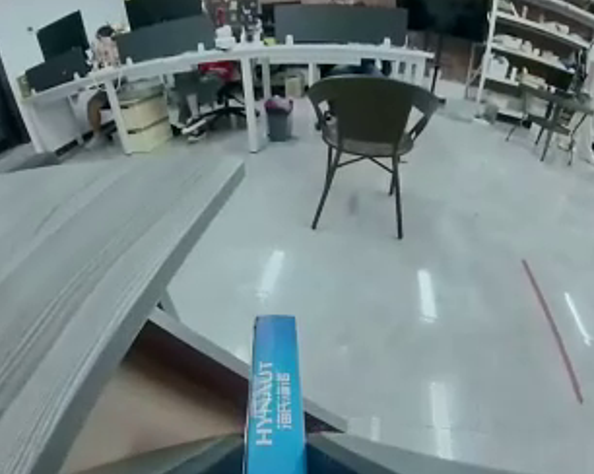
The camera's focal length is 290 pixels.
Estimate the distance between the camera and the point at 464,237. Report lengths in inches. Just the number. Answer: 54.2
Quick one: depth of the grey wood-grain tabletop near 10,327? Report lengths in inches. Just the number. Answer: 3.3
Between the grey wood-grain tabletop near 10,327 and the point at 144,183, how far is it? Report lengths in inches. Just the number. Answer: 4.9
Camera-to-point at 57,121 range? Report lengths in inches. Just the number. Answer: 99.7
